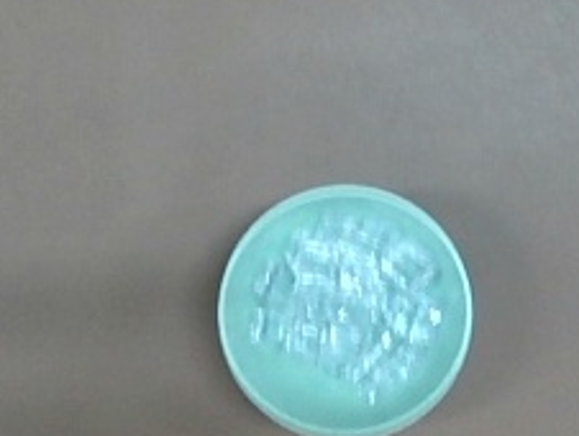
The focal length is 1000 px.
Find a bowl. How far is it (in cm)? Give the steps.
Location: (349, 309)
Edge pixels: (216, 314), (472, 314)
Apparent span = 472 − 216 = 256 px
Real span ≈ 13.9 cm
Depth = focal length × real span ÷ apparent span = 1000 × 13.9 ÷ 256 = 54.3 cm
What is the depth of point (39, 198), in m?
0.57
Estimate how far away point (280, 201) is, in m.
0.57
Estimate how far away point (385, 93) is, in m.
0.56
